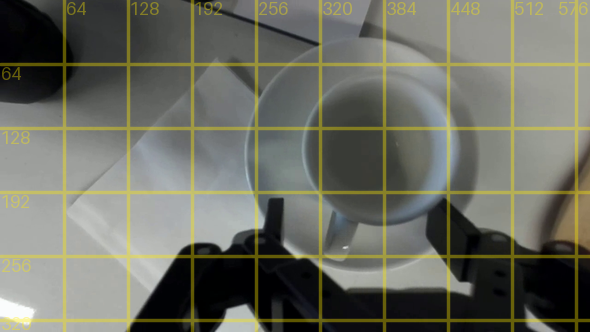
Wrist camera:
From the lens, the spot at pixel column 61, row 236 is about 7.2 inches away.
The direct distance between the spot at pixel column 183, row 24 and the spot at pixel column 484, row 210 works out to 7.6 inches.
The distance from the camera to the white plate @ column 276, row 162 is 6.6 inches.
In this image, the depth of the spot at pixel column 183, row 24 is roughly 7.1 inches.
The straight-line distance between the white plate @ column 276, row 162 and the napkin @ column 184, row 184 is 2.1 inches.
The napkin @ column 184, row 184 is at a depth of 7.1 inches.
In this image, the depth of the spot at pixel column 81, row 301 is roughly 7.2 inches.
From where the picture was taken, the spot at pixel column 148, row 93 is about 7.1 inches away.
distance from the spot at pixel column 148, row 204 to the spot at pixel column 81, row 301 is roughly 2.5 inches
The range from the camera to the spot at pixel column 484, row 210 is 7.3 inches.
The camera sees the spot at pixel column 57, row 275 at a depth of 7.2 inches.
